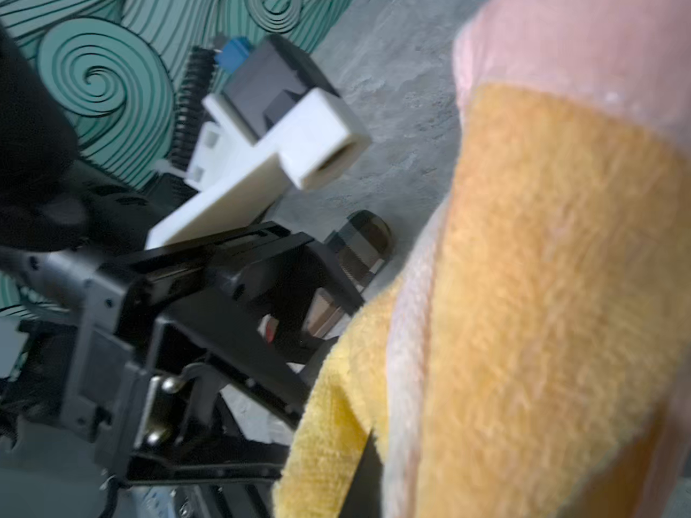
Of the point at x=172, y=75 and the point at x=52, y=111, the shallower in depth is the point at x=52, y=111.
The straight-line distance between the point at x=304, y=509 and the point at x=209, y=493 is 34 cm.
From the viewpoint of this photo, the point at x=190, y=354 is 13 cm away.
